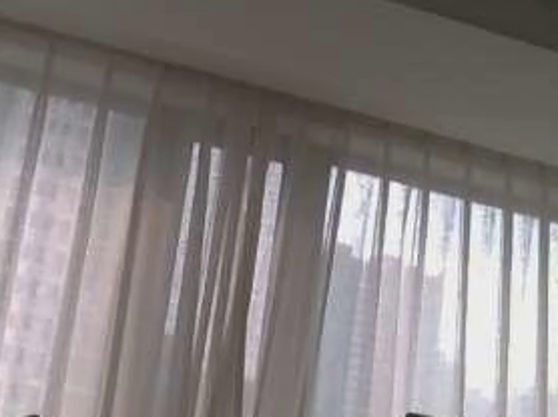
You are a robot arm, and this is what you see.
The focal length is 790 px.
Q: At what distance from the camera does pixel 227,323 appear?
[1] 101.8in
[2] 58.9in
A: [1] 101.8in
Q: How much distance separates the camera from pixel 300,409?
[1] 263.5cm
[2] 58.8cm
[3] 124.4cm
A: [1] 263.5cm
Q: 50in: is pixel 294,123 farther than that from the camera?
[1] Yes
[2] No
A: [1] Yes
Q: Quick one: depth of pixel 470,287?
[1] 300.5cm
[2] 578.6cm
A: [1] 300.5cm
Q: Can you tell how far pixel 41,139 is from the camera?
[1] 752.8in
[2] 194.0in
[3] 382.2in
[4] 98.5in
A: [4] 98.5in
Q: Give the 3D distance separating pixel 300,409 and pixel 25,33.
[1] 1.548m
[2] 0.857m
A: [1] 1.548m
